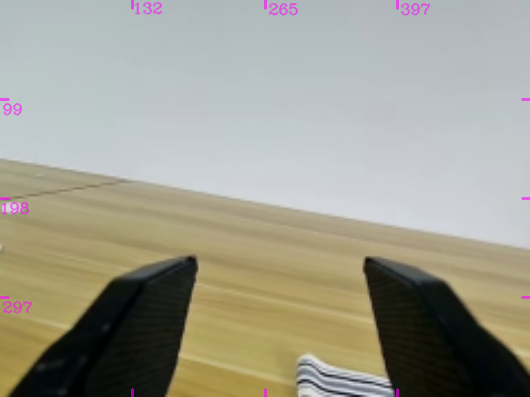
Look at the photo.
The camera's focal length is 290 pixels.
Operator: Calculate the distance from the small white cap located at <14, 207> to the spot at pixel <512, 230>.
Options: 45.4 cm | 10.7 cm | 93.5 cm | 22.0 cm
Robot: 93.5 cm
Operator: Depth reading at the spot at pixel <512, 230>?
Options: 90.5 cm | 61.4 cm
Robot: 61.4 cm
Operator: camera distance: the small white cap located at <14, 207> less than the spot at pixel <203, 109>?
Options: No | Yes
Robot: Yes
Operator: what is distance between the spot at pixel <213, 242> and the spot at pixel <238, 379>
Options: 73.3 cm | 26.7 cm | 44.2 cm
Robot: 26.7 cm
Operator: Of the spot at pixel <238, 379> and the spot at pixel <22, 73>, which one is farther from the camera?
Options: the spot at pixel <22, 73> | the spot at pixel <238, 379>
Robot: the spot at pixel <22, 73>
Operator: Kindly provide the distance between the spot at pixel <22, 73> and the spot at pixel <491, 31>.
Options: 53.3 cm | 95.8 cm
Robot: 95.8 cm
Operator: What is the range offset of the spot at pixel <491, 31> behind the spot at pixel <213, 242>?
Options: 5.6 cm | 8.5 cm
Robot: 8.5 cm
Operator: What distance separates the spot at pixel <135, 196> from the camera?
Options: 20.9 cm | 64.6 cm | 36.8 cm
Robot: 64.6 cm
